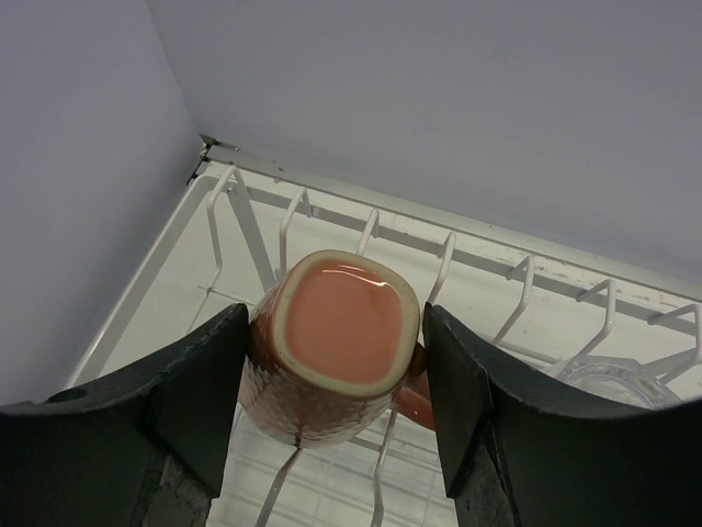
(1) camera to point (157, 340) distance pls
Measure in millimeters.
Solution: roughly 444 mm
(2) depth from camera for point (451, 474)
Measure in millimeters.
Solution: roughly 105 mm
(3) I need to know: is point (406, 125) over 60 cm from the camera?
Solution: no
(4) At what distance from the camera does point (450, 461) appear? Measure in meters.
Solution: roughly 0.107 m
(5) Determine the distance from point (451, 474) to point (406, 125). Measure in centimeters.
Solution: roughly 39.5 cm
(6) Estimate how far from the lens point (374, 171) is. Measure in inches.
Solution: roughly 20.6 in
